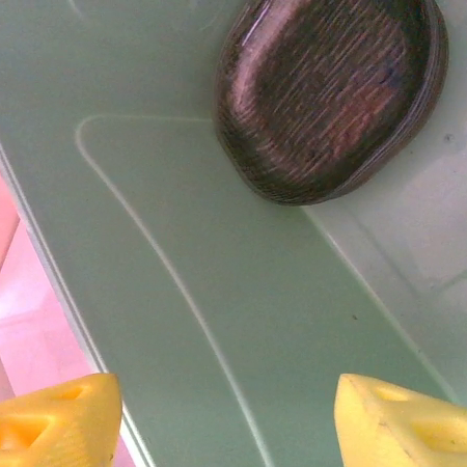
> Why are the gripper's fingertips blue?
They're yellow, not blue.
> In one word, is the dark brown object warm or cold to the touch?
Unknown
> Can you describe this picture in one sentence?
A dark brown, rounded object with a streaky, wood-like surface sits in what looks like a grey-green plastic container, with two yellow gripper fingertips at the bottom edge and a pink surface at the left.
> How far is the plastic bin at (153,208) displaced sideways from the gripper fingers in mm? Format: JSON Count right as positive.
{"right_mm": -41}
